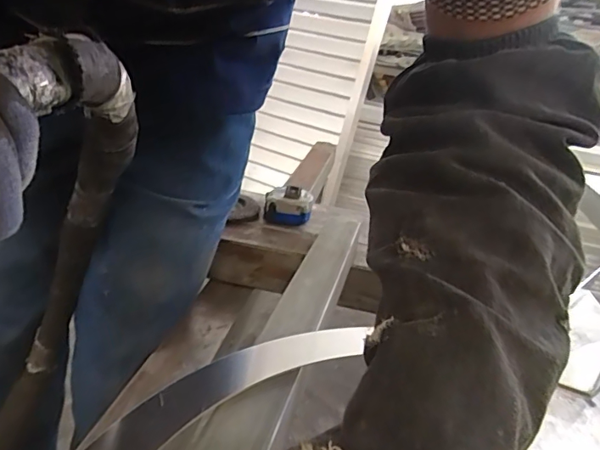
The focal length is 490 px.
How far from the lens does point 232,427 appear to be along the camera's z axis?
282mm

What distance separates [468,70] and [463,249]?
99mm

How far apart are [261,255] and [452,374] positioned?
45.1 cm

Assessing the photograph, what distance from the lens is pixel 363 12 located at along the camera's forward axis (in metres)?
2.161

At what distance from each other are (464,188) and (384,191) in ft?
0.170

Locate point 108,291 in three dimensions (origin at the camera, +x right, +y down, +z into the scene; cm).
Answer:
(-18.3, 6.3, 46.5)

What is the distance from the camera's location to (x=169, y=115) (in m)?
0.447

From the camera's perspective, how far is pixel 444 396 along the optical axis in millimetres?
156

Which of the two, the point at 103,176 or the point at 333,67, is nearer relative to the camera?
the point at 103,176

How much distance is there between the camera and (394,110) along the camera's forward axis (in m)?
0.282

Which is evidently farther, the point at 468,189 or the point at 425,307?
the point at 468,189

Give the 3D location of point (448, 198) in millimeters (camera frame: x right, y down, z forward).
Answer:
(66, -12, 218)

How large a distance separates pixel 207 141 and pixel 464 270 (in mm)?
326

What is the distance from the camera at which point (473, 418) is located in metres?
0.153

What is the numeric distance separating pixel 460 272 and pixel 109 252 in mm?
364

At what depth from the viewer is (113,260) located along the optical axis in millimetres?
465

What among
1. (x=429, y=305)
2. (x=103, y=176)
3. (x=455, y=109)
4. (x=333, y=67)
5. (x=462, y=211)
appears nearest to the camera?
(x=429, y=305)

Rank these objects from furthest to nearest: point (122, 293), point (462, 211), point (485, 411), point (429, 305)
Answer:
point (122, 293) > point (462, 211) > point (429, 305) > point (485, 411)

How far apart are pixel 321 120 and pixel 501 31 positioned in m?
2.049

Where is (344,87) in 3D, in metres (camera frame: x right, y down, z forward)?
(0.200, -0.625, 2.210)

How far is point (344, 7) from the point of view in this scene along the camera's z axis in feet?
7.234

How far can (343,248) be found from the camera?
0.527 m

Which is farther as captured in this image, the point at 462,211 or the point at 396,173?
the point at 396,173
